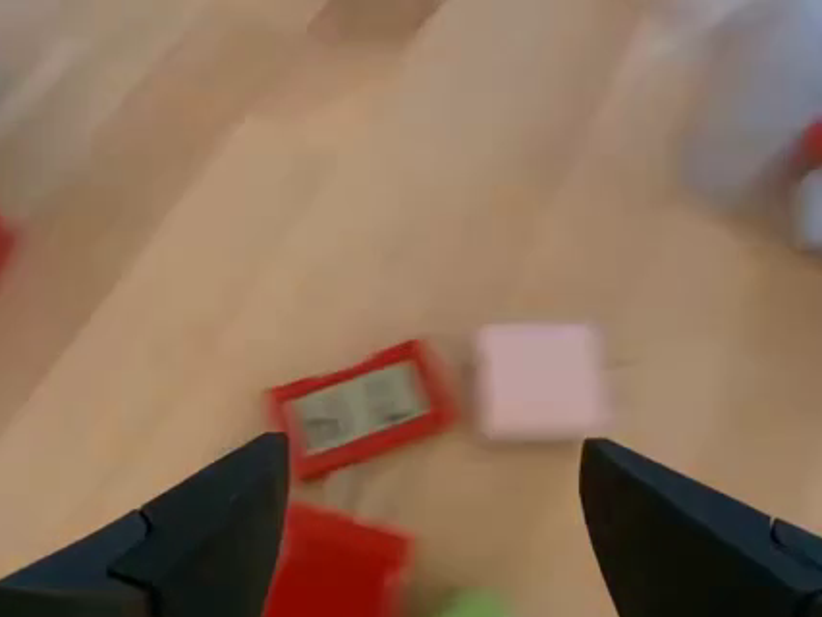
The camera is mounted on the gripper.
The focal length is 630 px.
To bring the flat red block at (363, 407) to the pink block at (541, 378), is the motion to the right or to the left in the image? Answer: right
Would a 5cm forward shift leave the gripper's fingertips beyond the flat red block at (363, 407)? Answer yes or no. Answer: no
